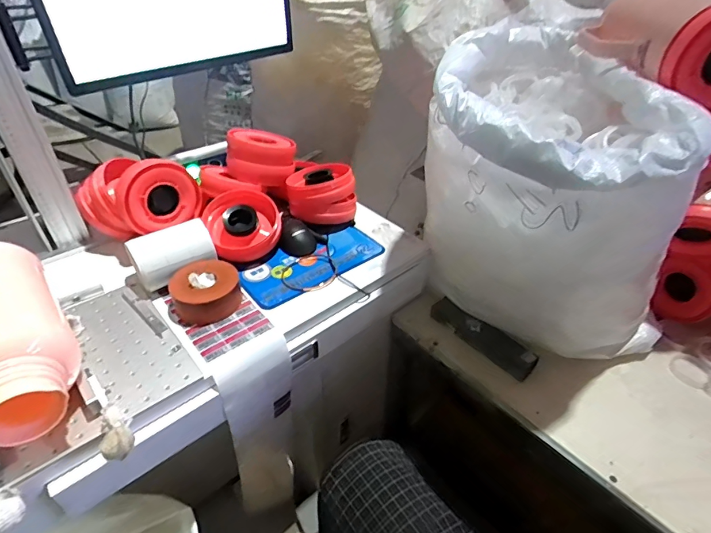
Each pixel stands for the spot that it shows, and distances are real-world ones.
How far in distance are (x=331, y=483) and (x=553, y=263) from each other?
425 mm

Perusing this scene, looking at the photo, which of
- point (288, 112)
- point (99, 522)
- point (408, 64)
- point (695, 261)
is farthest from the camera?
point (288, 112)

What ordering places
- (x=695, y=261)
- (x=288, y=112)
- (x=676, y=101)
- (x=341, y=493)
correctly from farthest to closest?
1. (x=288, y=112)
2. (x=695, y=261)
3. (x=676, y=101)
4. (x=341, y=493)

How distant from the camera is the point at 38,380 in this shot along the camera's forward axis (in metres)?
0.43

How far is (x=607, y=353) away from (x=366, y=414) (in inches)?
19.71

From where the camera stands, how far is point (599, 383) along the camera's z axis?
73.2 centimetres

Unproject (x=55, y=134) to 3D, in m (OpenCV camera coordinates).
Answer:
(-1.277, -0.564, 1.842)

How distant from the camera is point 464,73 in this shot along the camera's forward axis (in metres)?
0.60

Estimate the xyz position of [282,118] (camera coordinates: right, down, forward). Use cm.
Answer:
(-29.6, -60.2, 173.3)

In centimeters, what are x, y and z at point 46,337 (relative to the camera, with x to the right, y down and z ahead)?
(-33.9, 7.8, 47.9)

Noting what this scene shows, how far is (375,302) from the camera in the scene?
2.462ft

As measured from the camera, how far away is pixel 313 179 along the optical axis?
2.711 ft

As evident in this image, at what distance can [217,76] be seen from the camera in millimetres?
2006

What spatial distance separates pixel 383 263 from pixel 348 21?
1091 mm

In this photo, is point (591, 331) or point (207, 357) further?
point (591, 331)

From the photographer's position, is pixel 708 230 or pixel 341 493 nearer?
pixel 341 493

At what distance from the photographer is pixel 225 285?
65.0 cm

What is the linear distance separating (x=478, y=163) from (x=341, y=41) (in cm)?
122.2

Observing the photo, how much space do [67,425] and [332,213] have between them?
1.712 feet

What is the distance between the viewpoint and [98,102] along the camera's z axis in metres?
2.23

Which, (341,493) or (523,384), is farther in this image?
(523,384)

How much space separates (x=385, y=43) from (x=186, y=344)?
85.8 centimetres

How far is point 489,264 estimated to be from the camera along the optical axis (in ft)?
2.11
